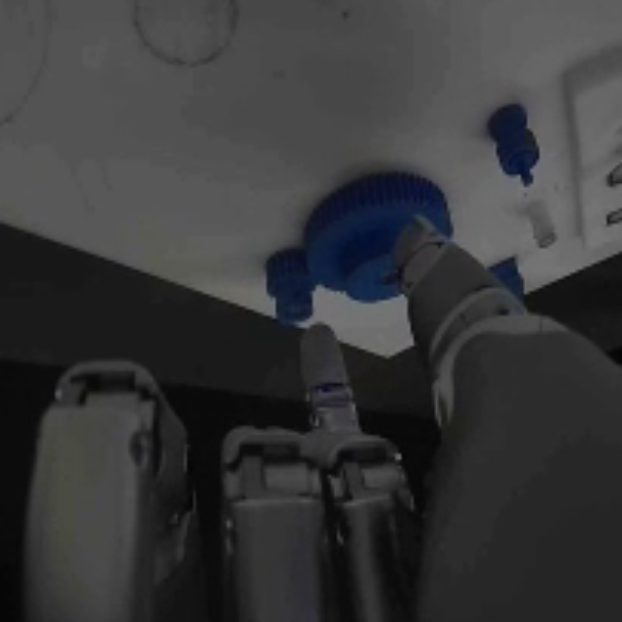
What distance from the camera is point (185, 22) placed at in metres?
0.09

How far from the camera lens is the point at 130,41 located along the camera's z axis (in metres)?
0.09

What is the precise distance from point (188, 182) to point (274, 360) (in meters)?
0.16

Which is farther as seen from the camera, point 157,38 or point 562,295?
point 562,295

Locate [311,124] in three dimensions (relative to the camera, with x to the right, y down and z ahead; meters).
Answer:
(-0.001, -0.044, 0.121)

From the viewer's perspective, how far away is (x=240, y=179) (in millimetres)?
136

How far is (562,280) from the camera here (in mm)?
256

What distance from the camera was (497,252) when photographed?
0.670 ft

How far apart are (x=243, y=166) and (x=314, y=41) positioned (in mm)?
43

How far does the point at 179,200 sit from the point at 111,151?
0.093 ft

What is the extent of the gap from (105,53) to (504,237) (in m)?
0.18

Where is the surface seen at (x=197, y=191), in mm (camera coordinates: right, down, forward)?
(-38, -31, 136)

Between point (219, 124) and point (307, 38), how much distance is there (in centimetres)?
3.2

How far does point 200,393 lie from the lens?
294 mm

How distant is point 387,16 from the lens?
9.3cm

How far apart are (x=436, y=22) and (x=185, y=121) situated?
0.07 m

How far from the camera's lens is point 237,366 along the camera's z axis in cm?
27.5

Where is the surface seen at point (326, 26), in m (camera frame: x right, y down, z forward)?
(0.001, -0.055, 0.094)

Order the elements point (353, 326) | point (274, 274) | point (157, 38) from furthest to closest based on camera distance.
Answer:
point (353, 326) → point (274, 274) → point (157, 38)

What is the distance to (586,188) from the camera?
0.482 ft

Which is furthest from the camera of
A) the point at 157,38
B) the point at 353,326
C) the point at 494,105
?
the point at 353,326

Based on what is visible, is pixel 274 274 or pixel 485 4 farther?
pixel 274 274

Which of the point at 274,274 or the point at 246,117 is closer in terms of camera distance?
the point at 246,117
